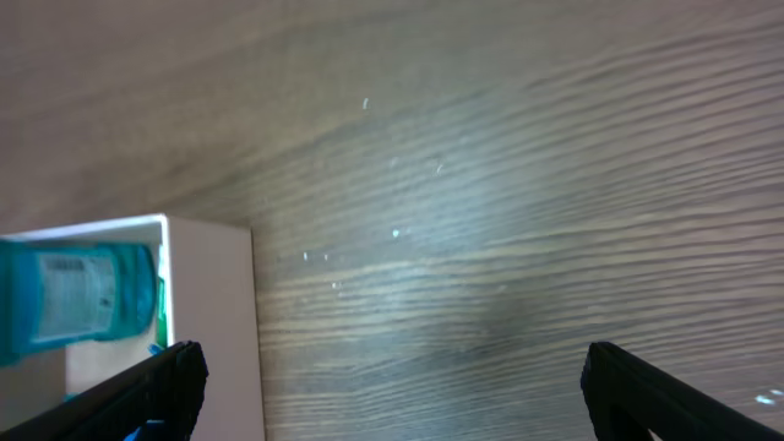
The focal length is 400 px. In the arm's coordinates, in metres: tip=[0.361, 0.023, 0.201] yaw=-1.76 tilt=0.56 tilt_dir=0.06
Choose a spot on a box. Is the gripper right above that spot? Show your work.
Box: at (202, 250)
Going straight down, the gripper lands at: (431, 296)
Error right in the picture: about -0.146 m
Error up in the picture: about 0.031 m
Picture right, in the arm's axes = (cos(yaw), sin(yaw)) = (cos(-1.76), sin(-1.76)) = (-0.188, -0.982)
Picture up, in the arm's axes = (-sin(yaw), cos(yaw)) = (0.982, -0.188)
Move = error right * picture right + error up * picture up = -0.146 * (-0.188, -0.982) + 0.031 * (0.982, -0.188) = (0.058, 0.138) m
Target = tip + move = (0.361, 0.023) + (0.058, 0.138) = (0.419, 0.161) m
Length of the move = sqrt(0.058^2 + 0.138^2) = 0.150 m
Lined up (within 0.02 m)? 0.150 >= 0.02, so no
